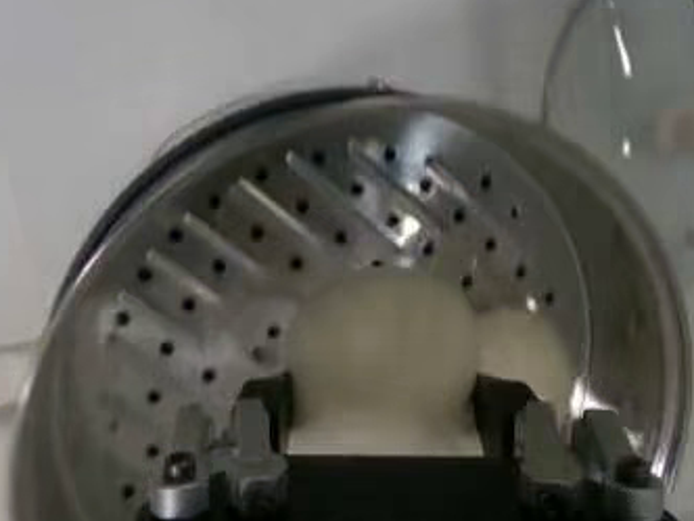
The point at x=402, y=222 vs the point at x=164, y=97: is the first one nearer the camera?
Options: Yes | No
Yes
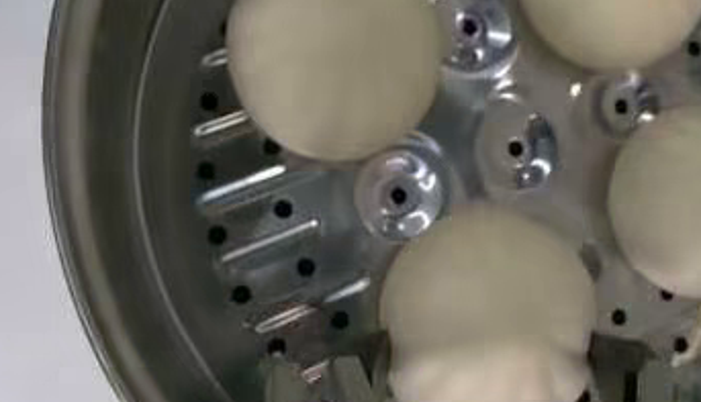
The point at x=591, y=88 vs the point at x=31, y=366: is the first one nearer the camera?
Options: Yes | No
Yes
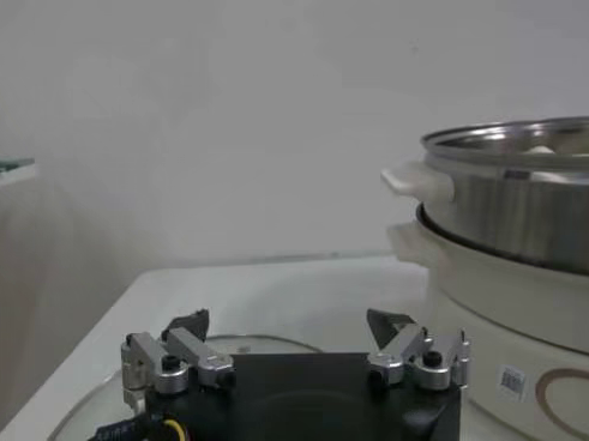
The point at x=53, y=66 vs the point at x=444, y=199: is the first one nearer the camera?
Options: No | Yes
No
